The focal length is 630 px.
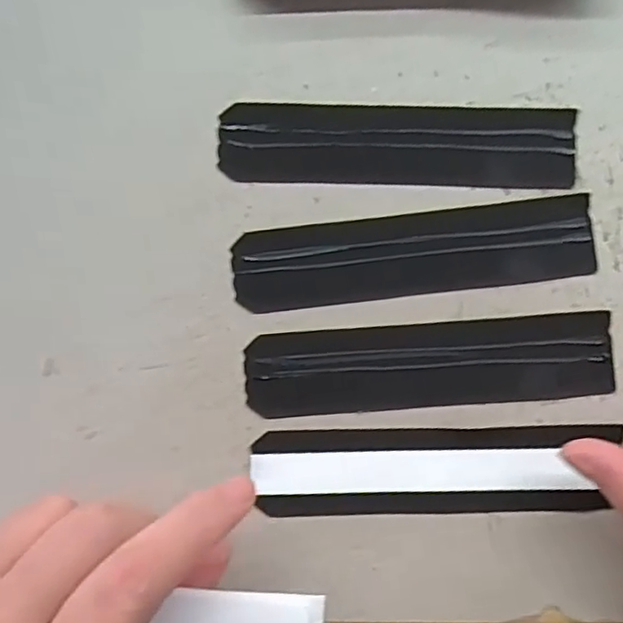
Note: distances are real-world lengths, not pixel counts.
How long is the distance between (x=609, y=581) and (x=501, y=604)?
3.9cm

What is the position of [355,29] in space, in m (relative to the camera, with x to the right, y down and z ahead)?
(0.018, -0.114, 0.255)

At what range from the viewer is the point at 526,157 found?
250mm

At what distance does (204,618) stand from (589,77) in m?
0.245

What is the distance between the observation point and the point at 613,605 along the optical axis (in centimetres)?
23.0

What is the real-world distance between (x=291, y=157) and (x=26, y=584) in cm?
17.2

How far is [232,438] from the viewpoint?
23.9cm

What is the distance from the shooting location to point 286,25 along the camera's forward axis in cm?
25.5

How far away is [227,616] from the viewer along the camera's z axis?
0.647ft

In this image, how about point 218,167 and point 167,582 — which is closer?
point 167,582

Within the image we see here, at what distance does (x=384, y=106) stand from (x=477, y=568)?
18.1 centimetres

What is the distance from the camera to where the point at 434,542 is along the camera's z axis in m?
0.235

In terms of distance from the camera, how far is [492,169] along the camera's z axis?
250mm

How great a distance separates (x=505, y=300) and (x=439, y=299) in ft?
0.084

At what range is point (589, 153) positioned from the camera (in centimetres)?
25.0

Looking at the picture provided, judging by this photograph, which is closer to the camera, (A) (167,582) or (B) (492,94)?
(A) (167,582)

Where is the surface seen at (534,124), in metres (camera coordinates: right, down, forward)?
(0.089, -0.074, 0.251)

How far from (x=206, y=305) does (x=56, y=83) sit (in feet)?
0.410

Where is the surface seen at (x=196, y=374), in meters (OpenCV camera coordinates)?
(-0.044, 0.024, 0.242)

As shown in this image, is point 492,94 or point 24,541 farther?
point 492,94

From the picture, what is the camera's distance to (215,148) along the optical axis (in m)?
0.252
